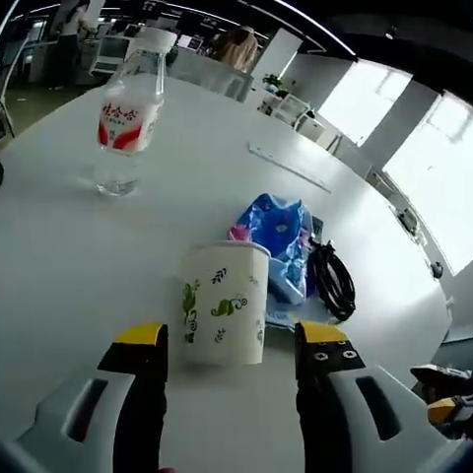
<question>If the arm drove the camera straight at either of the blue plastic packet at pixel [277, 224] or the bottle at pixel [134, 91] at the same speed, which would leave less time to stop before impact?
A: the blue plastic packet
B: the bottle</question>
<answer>B</answer>
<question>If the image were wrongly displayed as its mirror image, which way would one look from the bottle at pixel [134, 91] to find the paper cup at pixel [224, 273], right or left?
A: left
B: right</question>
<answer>A</answer>
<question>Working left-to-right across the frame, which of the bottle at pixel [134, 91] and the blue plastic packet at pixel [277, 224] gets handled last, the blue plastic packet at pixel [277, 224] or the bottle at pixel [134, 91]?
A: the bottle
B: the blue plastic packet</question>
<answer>B</answer>
